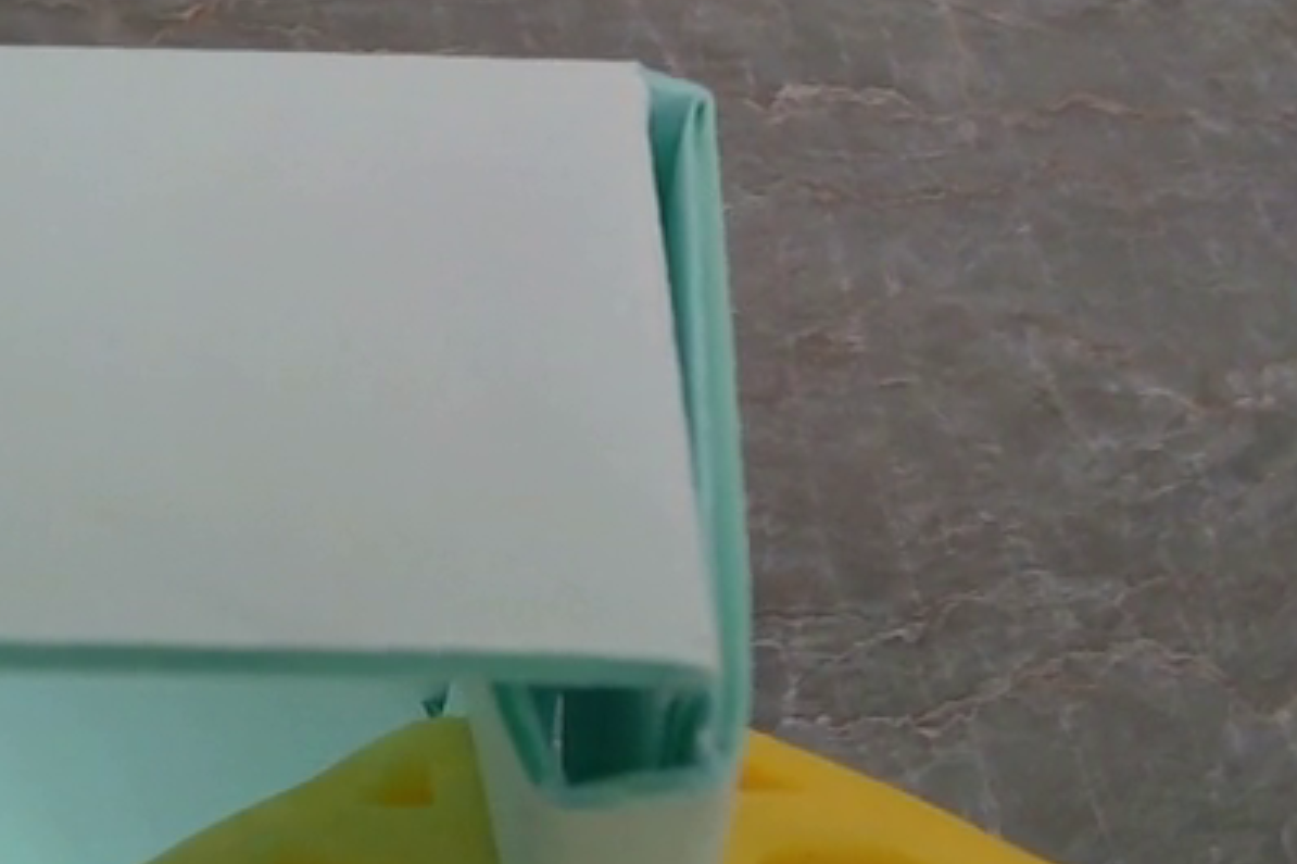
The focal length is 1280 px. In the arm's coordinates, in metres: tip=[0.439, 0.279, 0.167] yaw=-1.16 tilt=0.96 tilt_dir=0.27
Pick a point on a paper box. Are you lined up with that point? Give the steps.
Paper box: at (66, 435)
Going straight down, the gripper lands at: (611, 781)
Gap right in the image ≈ -0.034 m
Gap up in the image ≈ 0.010 m
Image right, in the arm's axes = (cos(yaw), sin(yaw)) = (cos(-1.16), sin(-1.16)) = (0.399, -0.917)
Image up, in the arm's axes = (-sin(yaw), cos(yaw)) = (0.917, 0.399)
Move = gap right × image right + gap up × image up = -0.034 × (0.399, -0.917) + 0.010 × (0.917, 0.399) = (-0.004, 0.035) m
Target = tip + move = (0.439, 0.279) + (-0.004, 0.035) = (0.435, 0.314) m
Length of the move = √((-0.004)² + 0.035²) = 0.035 m
Lined up (within 0.02 m)? 0.035 ≥ 0.02, so no
